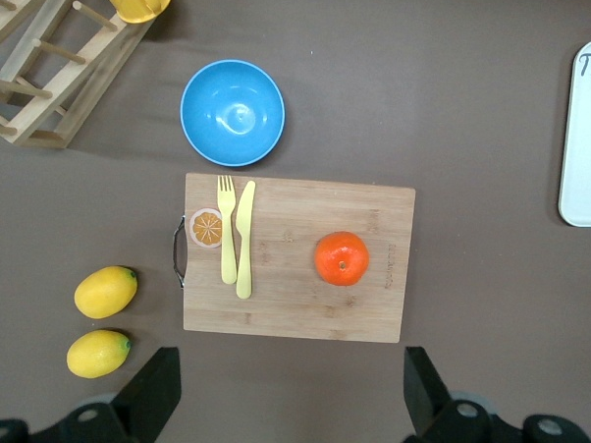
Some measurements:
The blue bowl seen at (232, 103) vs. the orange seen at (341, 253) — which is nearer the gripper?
orange
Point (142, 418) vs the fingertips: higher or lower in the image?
lower
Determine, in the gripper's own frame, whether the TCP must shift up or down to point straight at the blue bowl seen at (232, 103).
up
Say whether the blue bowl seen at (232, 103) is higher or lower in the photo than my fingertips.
higher
